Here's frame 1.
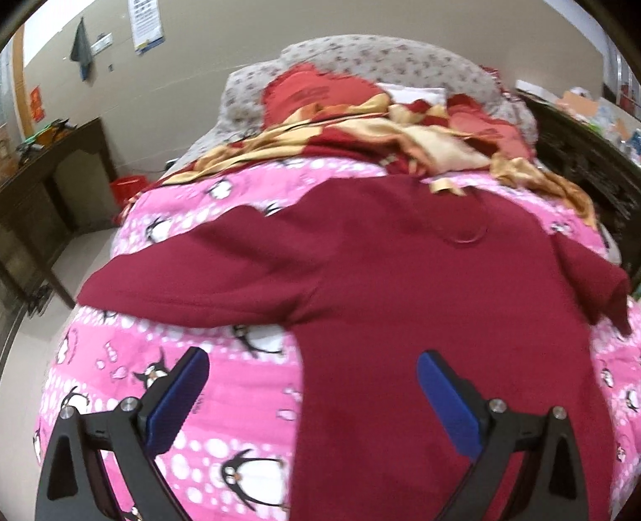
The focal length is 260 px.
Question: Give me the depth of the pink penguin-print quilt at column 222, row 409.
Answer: 17.1 cm

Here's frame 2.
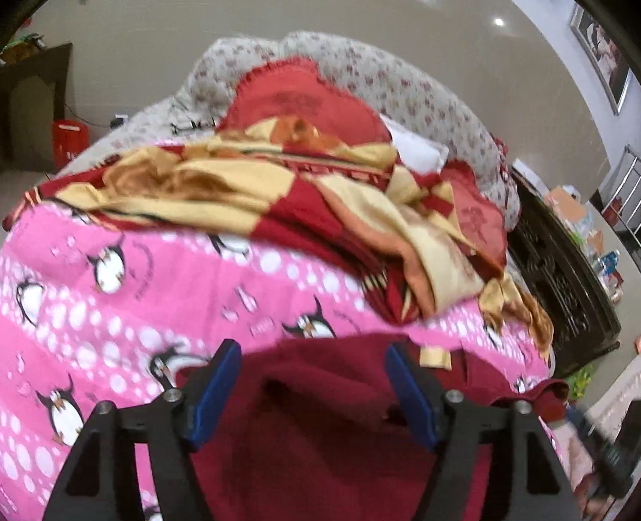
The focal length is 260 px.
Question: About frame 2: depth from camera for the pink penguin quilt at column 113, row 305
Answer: 14.8 cm

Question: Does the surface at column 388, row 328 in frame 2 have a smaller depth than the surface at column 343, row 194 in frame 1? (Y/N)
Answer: Y

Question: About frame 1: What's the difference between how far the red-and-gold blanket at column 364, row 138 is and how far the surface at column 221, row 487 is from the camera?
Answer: 26.4 cm

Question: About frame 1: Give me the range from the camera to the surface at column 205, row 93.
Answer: 98.1 cm

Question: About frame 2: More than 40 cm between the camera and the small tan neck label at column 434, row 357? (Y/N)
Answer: N

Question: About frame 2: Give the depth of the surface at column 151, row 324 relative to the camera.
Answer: 15.5 cm

